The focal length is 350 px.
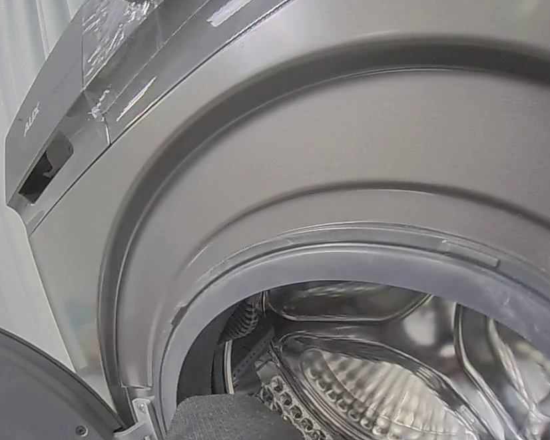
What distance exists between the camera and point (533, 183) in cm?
10.7

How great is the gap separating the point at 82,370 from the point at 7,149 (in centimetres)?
26.4

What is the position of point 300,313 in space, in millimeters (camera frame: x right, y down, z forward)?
(41, 141, 518)

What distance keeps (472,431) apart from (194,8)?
1.786 ft

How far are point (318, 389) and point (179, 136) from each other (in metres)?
0.470

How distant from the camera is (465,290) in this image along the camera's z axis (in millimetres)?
119

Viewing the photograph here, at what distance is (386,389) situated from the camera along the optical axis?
45.1cm

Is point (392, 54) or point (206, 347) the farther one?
point (206, 347)

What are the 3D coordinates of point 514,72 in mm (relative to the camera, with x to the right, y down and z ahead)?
(79, -52, 102)

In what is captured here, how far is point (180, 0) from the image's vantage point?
154 millimetres

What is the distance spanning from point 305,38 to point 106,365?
28.9cm

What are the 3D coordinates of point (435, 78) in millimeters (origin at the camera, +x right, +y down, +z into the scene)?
(57, -51, 117)

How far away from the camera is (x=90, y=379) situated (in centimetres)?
29.2

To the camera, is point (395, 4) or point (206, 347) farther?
point (206, 347)

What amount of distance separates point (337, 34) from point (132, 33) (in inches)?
4.40

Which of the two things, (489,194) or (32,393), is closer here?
(489,194)

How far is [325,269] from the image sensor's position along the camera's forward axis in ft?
0.487

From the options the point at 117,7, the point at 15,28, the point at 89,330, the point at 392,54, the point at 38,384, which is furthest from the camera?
the point at 15,28

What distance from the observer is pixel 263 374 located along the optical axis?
51.7 cm

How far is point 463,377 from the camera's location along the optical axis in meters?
0.376

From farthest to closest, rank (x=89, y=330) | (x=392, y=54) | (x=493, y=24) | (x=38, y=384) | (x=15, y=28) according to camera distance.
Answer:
1. (x=15, y=28)
2. (x=89, y=330)
3. (x=38, y=384)
4. (x=392, y=54)
5. (x=493, y=24)

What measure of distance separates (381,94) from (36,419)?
311 mm

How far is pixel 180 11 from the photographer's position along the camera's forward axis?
15.8cm
